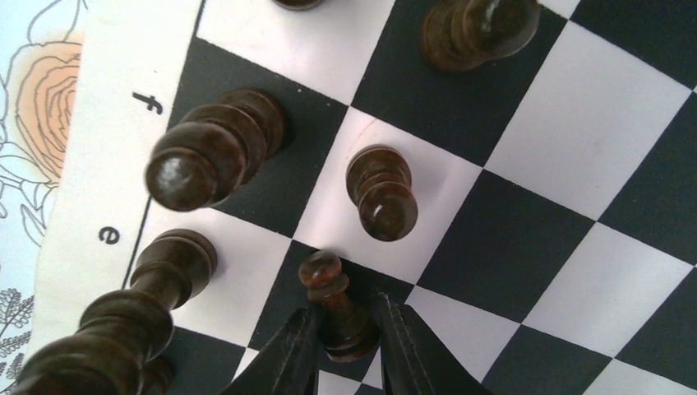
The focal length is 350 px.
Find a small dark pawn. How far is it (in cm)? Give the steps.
Pixel: (349, 333)
Endpoints: (306, 258), (361, 356)
Span in the image = sqrt((361 - 306)^2 + (356 - 258)^2) = 112 px
Actual span ≈ 2.9 cm
Distance from the camera = focal length * actual span / span in the image = 350 * 2.9 / 112 = 9.1 cm
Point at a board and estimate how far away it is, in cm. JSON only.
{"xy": [541, 265], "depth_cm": 10.0}
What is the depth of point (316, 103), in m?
0.081
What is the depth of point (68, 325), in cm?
9.8
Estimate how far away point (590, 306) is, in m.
0.106
